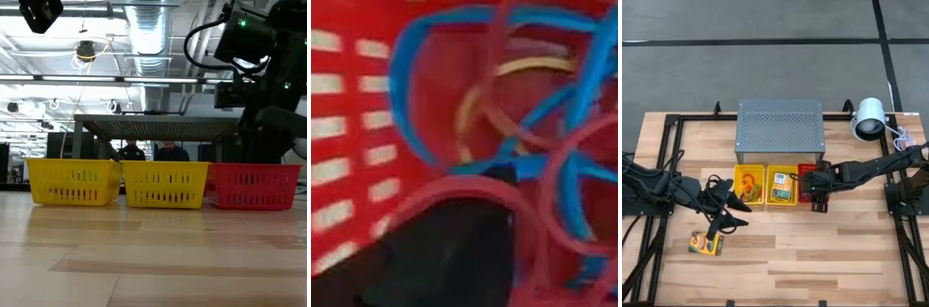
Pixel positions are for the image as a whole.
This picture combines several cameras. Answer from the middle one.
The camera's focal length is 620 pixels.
> Figure out the depth difference between the surface at [596, 169] and the closer surface at [468, 249]
A. 0.134 metres
B. 0.233 metres
C. 0.044 metres
D. 0.077 metres
C
> Distance of the surface at [463, 77] from the lens?
A. 0.442 metres
B. 0.203 metres
C. 0.299 metres
D. 0.137 metres
D
> What's the camera's distance to the surface at [522, 167]?
A. 0.128 metres
B. 0.079 metres
A
> What's the distance between the surface at [605, 264] and the surface at [408, 281]?
A. 0.140 metres
B. 0.067 metres
B
> Of the two, the surface at [408, 281] and the surface at [438, 54], which one is farther back?
A. the surface at [408, 281]
B. the surface at [438, 54]
B
